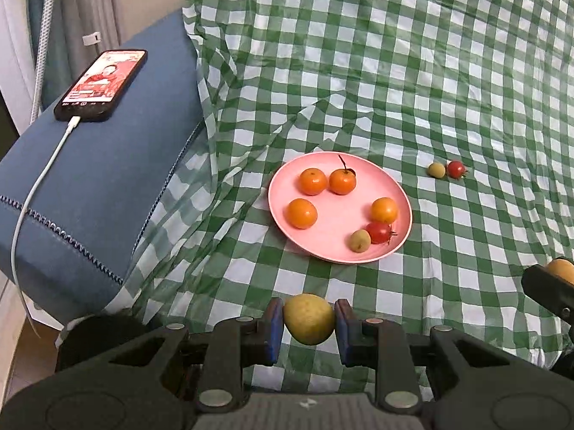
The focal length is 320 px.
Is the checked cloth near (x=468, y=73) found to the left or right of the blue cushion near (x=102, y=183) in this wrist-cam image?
right
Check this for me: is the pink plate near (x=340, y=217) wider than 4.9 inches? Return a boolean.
true
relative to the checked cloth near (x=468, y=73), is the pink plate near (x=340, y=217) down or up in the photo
down
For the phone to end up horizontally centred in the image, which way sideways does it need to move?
right
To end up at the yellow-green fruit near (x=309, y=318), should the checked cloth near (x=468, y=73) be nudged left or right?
left
